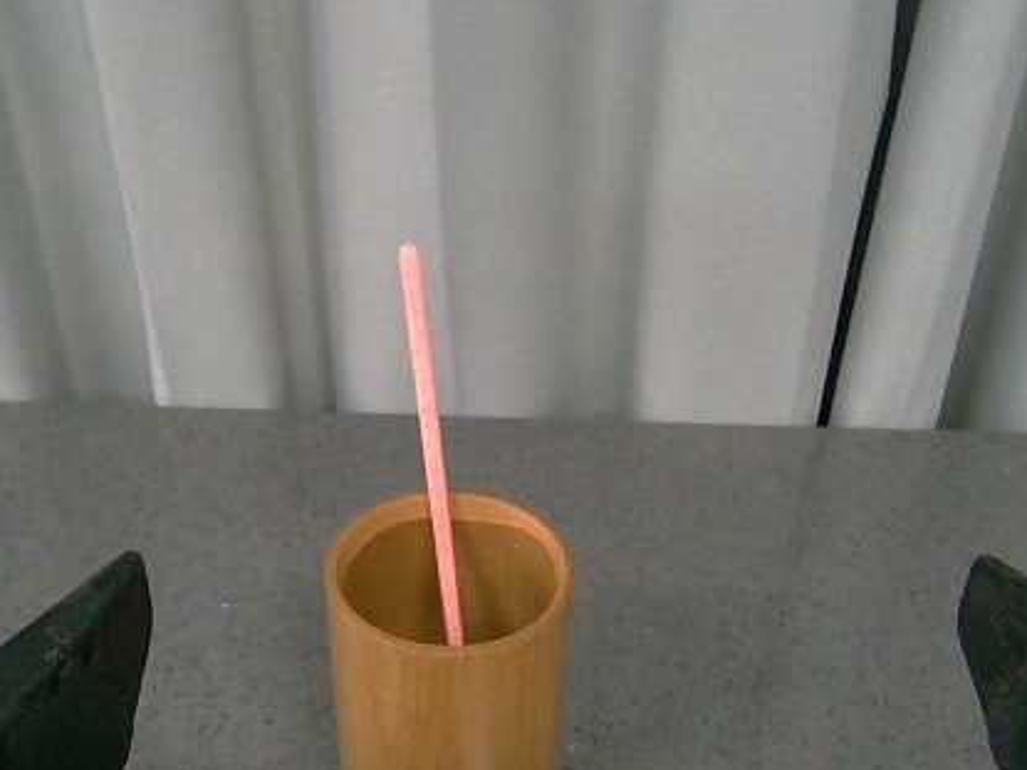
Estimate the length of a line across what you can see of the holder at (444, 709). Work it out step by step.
Real size ≈ 7.3 cm
Opposite edges: (337, 700), (560, 700)
Size in the image = 560 - 337 = 223 px
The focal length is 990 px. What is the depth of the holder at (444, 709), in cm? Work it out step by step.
Depth = focal length × real size / size in the image = 990 × 7.3 / 223 = 32.4 cm
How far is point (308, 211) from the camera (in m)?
0.626
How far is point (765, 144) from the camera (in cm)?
54.4
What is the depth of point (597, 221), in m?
0.611
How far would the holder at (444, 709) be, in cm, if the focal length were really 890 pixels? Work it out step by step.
Depth = focal length × real size / size in the image = 890 × 7.3 / 223 = 29.1 cm
